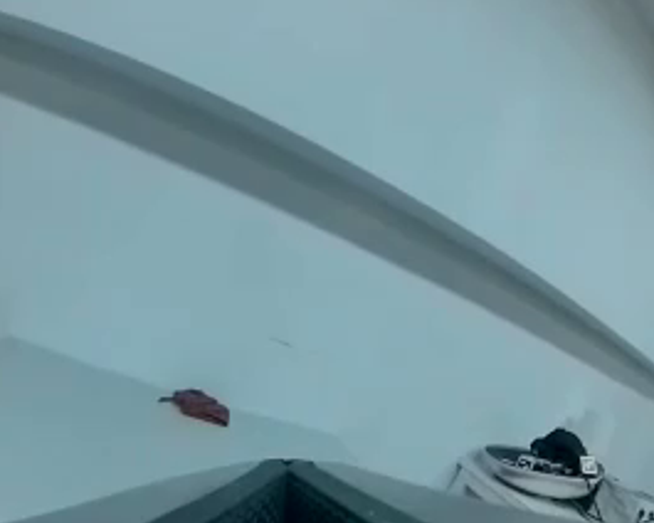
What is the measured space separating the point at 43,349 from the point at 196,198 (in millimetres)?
506

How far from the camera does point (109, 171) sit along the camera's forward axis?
74.0cm

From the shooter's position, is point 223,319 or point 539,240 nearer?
point 223,319

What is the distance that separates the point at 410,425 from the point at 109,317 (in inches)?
35.64

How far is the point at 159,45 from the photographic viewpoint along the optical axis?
0.634 m

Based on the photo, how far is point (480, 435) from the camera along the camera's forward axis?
119.1cm

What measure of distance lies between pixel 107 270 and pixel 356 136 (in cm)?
63.0

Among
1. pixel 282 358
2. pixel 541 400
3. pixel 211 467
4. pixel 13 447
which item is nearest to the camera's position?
pixel 13 447

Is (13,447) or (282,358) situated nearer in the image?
(13,447)

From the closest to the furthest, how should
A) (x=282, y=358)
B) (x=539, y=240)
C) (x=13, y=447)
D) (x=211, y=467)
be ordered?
(x=13, y=447)
(x=211, y=467)
(x=282, y=358)
(x=539, y=240)

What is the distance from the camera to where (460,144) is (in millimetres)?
899

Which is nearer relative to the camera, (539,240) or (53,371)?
(53,371)

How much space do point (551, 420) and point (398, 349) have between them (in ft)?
2.824

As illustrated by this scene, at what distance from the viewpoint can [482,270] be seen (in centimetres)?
111.9

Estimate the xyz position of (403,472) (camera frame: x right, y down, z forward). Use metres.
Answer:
(0.257, 0.665, 1.084)

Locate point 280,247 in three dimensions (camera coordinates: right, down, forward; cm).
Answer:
(-11.2, -3.4, 89.5)

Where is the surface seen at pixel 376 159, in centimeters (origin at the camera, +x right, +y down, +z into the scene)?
(11.0, -22.5, 81.6)

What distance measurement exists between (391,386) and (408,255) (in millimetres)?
375

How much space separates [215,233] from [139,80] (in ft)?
1.270

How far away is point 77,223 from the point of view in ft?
2.365

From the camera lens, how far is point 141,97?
0.752m

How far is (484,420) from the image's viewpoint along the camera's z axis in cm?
119.3

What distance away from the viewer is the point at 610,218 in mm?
1183
